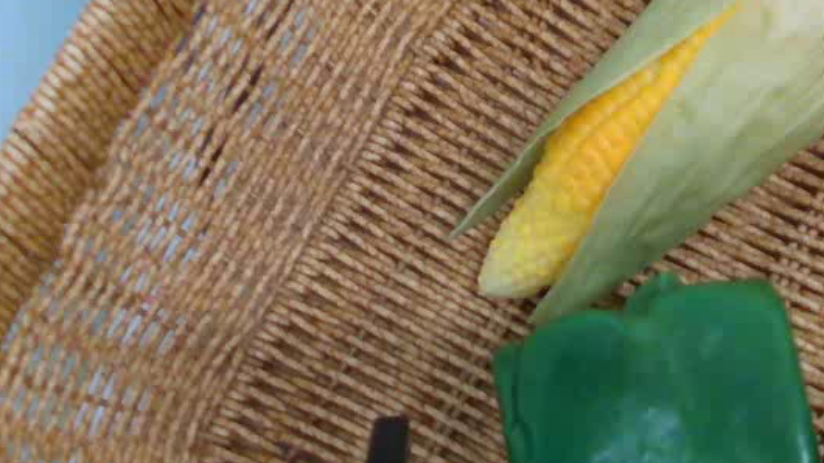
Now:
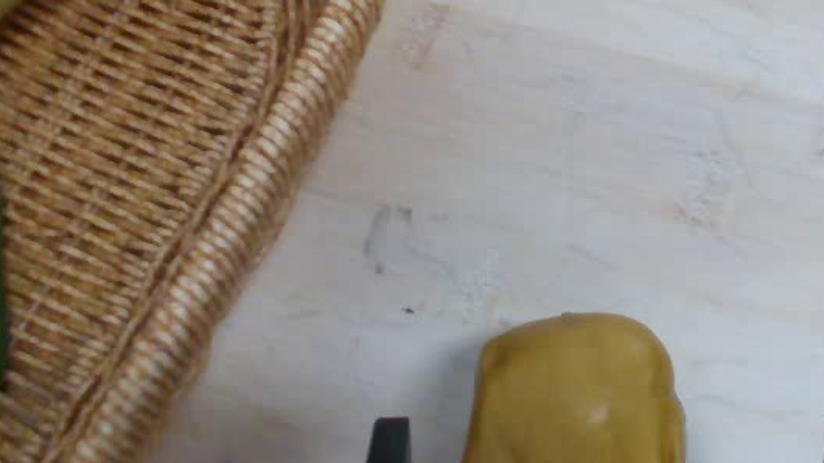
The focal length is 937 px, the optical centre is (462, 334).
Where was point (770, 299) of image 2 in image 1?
out of view
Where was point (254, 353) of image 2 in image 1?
out of view
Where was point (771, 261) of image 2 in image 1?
out of view
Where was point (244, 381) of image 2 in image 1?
out of view
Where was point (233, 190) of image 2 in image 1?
out of view
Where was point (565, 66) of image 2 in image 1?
out of view
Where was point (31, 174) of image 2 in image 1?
hidden
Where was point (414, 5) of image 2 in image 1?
out of view
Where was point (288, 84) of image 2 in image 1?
out of view
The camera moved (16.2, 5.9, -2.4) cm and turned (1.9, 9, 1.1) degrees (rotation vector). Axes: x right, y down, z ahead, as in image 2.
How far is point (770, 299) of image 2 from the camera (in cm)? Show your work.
In image 1: out of view, so can't triangulate
Depth by eye ≈ 26.4 cm
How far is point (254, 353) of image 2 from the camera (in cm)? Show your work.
In image 1: out of view, so can't triangulate
Depth by eye ≈ 26.3 cm
